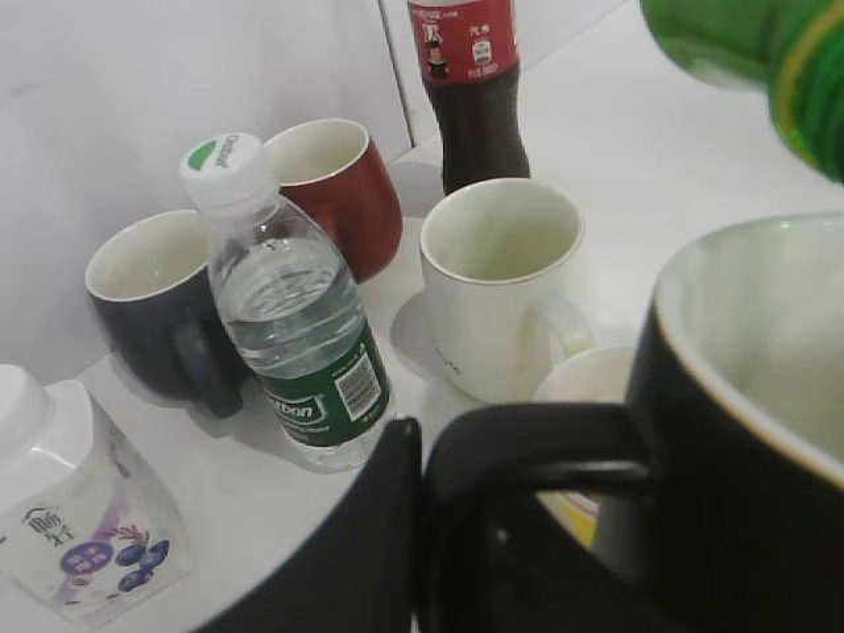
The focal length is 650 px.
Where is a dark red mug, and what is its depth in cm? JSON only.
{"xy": [336, 185], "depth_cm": 38.7}
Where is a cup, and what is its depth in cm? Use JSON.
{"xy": [752, 437], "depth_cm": 7.1}
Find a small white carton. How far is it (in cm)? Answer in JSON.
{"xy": [66, 516], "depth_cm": 25.1}
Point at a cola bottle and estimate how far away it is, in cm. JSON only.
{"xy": [468, 79], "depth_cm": 37.1}
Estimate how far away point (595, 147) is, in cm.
49.8
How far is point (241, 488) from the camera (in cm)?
33.3
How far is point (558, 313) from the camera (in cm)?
28.8
